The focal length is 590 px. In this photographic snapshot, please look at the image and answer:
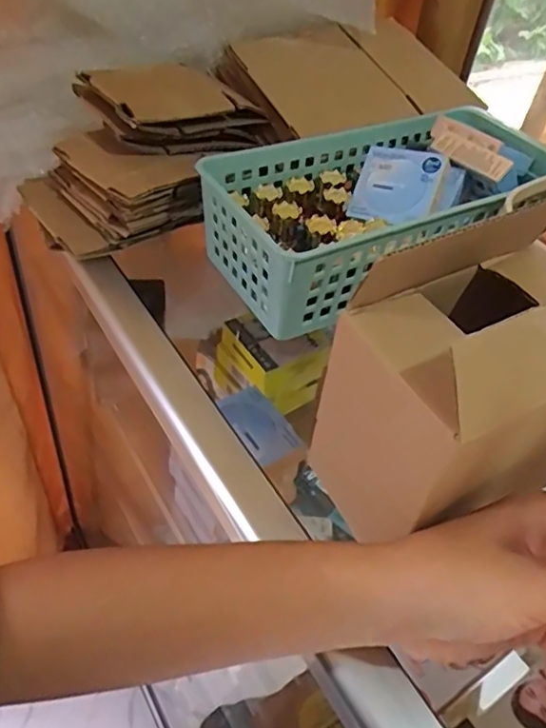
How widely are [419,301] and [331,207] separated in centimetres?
19.7

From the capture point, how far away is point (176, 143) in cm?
47.2

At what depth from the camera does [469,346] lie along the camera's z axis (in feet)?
0.720

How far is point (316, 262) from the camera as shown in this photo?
0.379 m

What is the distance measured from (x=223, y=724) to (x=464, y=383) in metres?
1.152

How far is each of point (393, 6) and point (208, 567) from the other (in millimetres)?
702

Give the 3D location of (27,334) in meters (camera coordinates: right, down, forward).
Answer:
(-0.350, -0.043, 0.832)

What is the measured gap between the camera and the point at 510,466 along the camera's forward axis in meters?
0.282

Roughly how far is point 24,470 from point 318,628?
792 mm

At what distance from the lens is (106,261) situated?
0.476m

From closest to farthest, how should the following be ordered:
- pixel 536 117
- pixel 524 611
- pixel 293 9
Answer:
1. pixel 524 611
2. pixel 293 9
3. pixel 536 117

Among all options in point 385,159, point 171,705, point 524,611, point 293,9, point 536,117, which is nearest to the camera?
point 524,611

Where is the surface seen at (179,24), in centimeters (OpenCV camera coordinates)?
(-8.7, -31.6, 52.3)

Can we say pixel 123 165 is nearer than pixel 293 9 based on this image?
Yes

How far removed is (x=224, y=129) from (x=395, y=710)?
1.376 feet

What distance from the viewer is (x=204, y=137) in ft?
1.586

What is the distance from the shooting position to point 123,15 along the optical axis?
0.524 m

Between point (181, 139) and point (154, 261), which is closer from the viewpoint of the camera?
point (181, 139)

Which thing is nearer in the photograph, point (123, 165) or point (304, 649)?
point (304, 649)

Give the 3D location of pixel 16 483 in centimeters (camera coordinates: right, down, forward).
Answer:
(-40.6, 18.7, 94.6)

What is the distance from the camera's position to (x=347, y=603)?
0.260m

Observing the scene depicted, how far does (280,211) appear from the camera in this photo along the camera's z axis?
441mm

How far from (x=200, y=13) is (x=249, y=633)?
50.4 cm
